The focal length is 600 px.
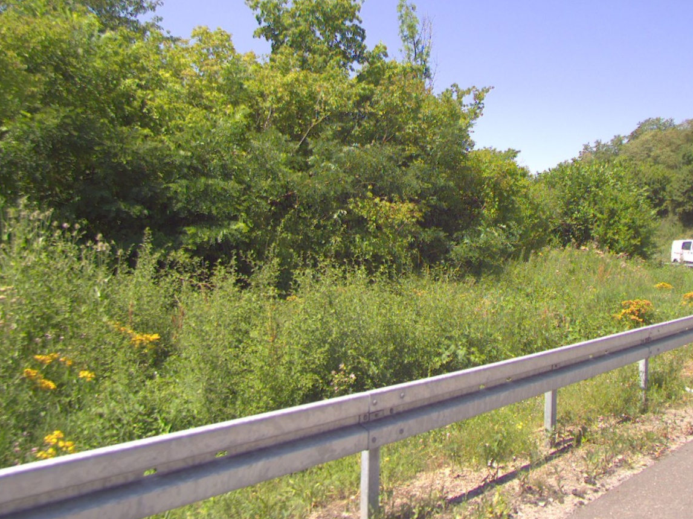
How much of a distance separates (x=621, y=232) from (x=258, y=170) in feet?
69.5

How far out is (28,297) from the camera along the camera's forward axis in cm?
507

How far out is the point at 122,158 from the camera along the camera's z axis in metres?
9.59

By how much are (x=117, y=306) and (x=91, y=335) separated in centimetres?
97

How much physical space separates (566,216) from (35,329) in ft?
88.8

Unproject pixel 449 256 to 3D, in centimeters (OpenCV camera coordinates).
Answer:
(315, -8, 1830)

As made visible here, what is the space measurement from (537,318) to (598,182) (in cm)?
2280

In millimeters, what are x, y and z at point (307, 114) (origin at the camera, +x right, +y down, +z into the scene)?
(-906, -3292, 13982)

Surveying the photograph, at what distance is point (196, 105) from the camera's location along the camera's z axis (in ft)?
43.4

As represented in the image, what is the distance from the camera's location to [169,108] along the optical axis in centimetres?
1223

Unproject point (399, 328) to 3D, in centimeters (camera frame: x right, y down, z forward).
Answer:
(62, 77, 699)

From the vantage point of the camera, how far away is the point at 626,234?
1043 inches

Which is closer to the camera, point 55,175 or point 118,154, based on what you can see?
point 118,154

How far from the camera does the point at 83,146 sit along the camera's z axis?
33.9 ft

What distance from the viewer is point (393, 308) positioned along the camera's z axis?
285 inches

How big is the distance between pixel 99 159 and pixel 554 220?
961 inches

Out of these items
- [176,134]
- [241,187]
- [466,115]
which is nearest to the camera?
[176,134]

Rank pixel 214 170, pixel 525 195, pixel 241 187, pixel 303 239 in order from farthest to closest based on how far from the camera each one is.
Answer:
pixel 525 195, pixel 303 239, pixel 241 187, pixel 214 170

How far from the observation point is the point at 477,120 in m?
16.3

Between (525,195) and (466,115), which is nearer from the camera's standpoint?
(466,115)

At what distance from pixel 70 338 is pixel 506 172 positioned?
18374 millimetres

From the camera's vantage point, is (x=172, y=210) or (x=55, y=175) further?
(x=55, y=175)

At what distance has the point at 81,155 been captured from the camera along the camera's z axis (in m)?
10.5
